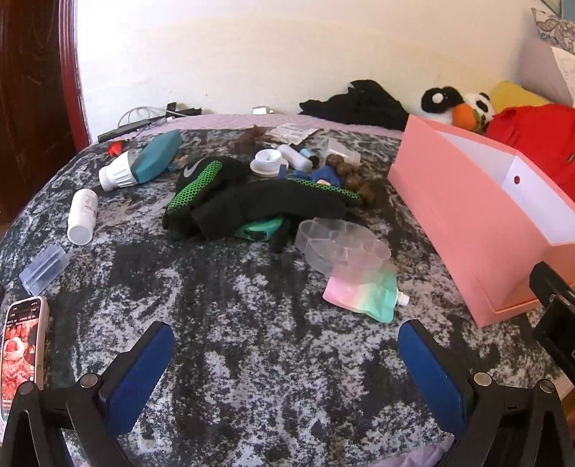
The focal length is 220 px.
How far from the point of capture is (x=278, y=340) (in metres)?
0.192

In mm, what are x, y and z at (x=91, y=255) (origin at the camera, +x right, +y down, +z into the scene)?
(-251, 23, 236)

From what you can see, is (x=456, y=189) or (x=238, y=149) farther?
(x=238, y=149)

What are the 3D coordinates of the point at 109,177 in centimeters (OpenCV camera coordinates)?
(-29.6, -10.2, 31.6)

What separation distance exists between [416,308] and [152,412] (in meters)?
0.264

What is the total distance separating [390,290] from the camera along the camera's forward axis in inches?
7.91

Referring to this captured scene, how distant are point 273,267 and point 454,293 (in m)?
0.216

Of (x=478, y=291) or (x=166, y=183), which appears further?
(x=166, y=183)

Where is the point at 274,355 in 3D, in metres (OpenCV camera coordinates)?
(-0.007, 0.098, 0.181)

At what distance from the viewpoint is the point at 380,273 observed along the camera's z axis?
0.215 meters

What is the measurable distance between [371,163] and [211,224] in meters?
0.316

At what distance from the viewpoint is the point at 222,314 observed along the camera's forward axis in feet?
0.677

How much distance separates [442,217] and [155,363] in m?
0.315

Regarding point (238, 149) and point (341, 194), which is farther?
point (238, 149)

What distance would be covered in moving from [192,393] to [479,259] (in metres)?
0.304

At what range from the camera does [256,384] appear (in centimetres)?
16.2

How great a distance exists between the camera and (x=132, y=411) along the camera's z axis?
0.054 meters

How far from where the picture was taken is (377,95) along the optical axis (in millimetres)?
563

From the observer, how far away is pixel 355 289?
0.206m

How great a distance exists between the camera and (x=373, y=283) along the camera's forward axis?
8.17 inches

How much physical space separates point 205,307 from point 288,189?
5.98 inches

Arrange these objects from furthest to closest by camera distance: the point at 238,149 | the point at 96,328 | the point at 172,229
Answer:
the point at 238,149, the point at 172,229, the point at 96,328

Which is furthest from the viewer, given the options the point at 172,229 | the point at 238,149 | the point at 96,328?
the point at 238,149
